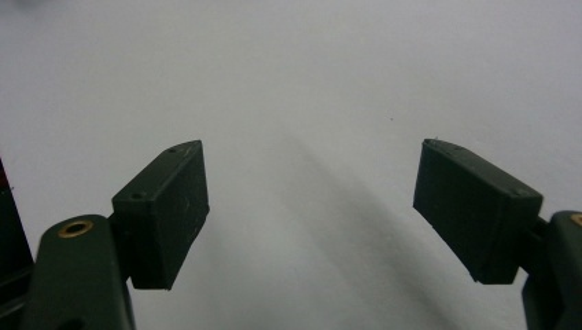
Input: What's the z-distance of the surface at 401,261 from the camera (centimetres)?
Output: Approximately 11.9 centimetres
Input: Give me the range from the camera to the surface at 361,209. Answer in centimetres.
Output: Approximately 13.1 centimetres
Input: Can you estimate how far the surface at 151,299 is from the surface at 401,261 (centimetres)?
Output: Approximately 10.9 centimetres
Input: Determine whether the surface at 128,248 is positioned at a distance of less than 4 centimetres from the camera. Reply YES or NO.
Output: NO
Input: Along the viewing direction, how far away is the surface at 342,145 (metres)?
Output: Approximately 0.147 metres
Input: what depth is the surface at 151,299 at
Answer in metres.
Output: Approximately 0.132 metres
